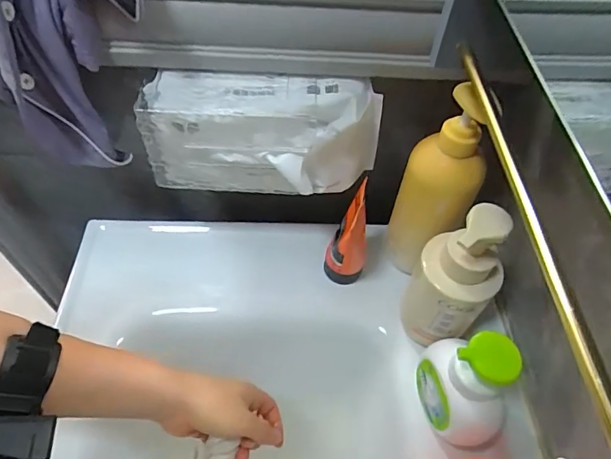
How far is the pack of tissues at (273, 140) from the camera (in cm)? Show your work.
Edge pixels: (136, 126), (378, 137)
True span ≈ 25.3 cm
Apparent span = √((378 - 136)² + (137 - 126)²) = 242 px
Focal length ≈ 450 px
Depth = focal length · true span / apparent span = 450 · 25.3 / 242 = 47.0 cm
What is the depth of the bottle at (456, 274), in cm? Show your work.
Edge pixels: (507, 212), (408, 336)
True span ≈ 15.3 cm
Apparent span = √((507 - 408)² + (336 - 212)²) = 159 px
Depth = focal length · true span / apparent span = 450 · 15.3 / 159 = 43.3 cm
